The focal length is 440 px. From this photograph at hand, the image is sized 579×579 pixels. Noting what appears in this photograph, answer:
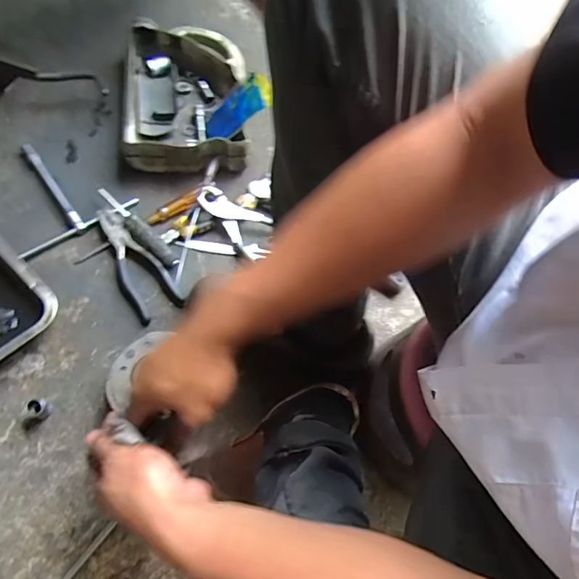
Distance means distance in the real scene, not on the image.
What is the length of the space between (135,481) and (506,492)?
0.264 m

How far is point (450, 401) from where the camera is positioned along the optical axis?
0.929 feet

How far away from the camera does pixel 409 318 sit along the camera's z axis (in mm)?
709

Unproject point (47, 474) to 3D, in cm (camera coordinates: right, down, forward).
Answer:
(-31.2, 23.9, 56.2)

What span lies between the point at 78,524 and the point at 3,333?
11.00 inches

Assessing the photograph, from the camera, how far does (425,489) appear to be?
16.41 inches

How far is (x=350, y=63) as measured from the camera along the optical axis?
12.86 inches

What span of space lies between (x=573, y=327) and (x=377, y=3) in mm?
246

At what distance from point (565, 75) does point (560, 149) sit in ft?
0.122

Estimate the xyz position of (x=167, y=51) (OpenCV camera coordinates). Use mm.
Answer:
(-240, -470, 862)

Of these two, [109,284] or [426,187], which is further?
[109,284]

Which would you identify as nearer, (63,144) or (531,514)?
(531,514)

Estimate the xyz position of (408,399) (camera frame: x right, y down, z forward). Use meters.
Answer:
(0.138, 0.128, 0.509)

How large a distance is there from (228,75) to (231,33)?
0.234m

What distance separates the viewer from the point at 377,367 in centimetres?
60.9

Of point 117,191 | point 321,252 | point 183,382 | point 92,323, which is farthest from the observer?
point 117,191

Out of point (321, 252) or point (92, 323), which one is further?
point (92, 323)

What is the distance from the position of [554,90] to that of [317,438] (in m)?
0.370

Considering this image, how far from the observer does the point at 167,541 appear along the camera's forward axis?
0.312 meters

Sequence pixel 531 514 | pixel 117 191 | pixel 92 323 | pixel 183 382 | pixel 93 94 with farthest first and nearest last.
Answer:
pixel 93 94 > pixel 117 191 > pixel 92 323 > pixel 183 382 > pixel 531 514

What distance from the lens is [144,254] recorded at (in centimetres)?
68.2

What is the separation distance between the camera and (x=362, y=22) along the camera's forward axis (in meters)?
0.310

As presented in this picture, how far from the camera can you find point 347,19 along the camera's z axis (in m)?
0.312
